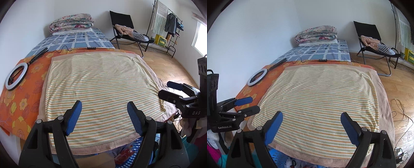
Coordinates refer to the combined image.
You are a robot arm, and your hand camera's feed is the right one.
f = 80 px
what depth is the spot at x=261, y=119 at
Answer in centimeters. 30.1 centimeters
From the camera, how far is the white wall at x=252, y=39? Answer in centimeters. 59.8 centimeters
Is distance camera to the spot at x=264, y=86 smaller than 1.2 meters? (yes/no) yes
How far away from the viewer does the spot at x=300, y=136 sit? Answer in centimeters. 23.3 centimeters
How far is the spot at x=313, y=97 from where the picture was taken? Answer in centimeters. 34.4 centimeters
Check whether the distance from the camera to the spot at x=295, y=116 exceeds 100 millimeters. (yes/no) yes
